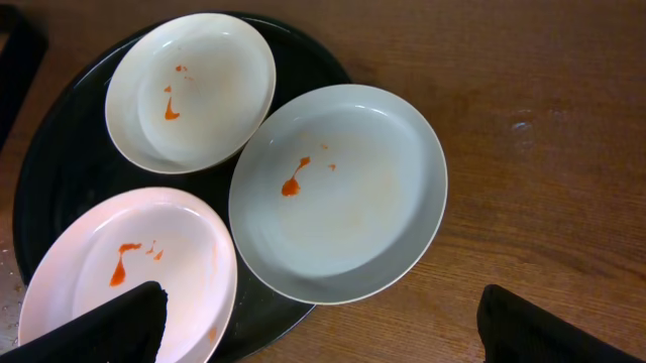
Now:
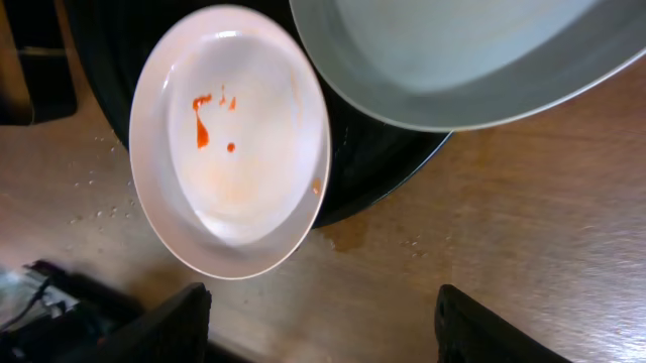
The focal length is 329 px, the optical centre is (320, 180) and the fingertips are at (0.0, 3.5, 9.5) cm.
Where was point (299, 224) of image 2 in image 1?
out of view
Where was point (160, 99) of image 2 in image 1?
[89, 239]
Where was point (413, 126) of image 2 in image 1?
[292, 297]
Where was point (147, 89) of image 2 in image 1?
[80, 228]
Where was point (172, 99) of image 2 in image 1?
[99, 240]
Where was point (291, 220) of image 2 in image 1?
out of view
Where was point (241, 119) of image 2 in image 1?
[162, 269]
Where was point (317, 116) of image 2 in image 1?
[227, 278]
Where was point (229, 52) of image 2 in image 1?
[169, 219]
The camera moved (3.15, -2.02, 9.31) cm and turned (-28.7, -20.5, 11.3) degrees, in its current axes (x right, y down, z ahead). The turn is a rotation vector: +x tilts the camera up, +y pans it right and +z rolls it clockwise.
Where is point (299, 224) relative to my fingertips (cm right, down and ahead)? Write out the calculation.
In image 1: out of view, so can't triangulate
Depth by eye ≈ 21.2 cm
Right of the camera = (x - centre x) · depth / focal length = (299 - 320) · 21.2 / 329 = -1.4 cm
Down from the camera = (y - centre y) · depth / focal length = (224 - 180) · 21.2 / 329 = 2.8 cm
From the fingertips = (right, down, depth) - fingertips = (-1.4, 2.8, 21.2) - (0.0, 3.5, 9.5) = (-1.4, -0.7, 11.7) cm
Would closing now pinch that exact spot? no
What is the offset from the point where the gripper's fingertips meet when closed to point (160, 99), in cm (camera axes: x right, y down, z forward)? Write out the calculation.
In image 1: (89, 239)
Lens distortion: small
With the camera's turn undone = (89, 239) rotated by (28.7, 20.5, -11.3) degrees = (232, 101)
Shift in x = 232 - 160 = 72 px
Pixels from centre = 232 - 320 = -88 px
Depth = (focal length · move right - pixels from centre · move ahead) / shift = (329 · 3.15 - (-88) · 9.31) / 72 = (1036.35 - (-819.28)) / 72 = 1855.63 / 72 = 25.8 cm
Right of the camera = (x - centre x) · depth / focal length = (160 - 320) · 25.8 / 329 = -12.5 cm
Down from the camera = (y - centre y) · depth / focal length = (99 - 180) · 25.8 / 329 = -6.4 cm
From the fingertips = (right, down, depth) - fingertips = (-12.5, -6.4, 25.8) - (0.0, 3.5, 9.5) = (-12.5, -9.9, 16.3) cm
Would closing now pinch that exact spot? no
